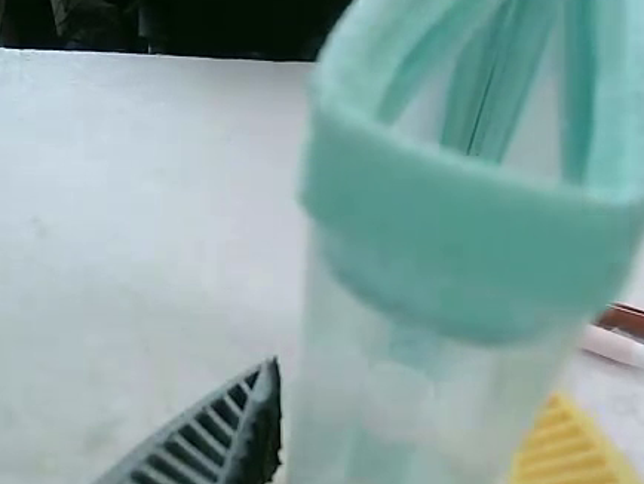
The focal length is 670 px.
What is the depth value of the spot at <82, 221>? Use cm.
34.5 cm
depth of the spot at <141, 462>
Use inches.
3.9 in
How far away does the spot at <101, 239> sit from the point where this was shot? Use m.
0.337 m
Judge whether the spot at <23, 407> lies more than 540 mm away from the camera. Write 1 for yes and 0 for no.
0
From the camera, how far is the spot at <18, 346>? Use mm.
287 mm
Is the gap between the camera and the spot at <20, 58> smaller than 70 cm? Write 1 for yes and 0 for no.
1
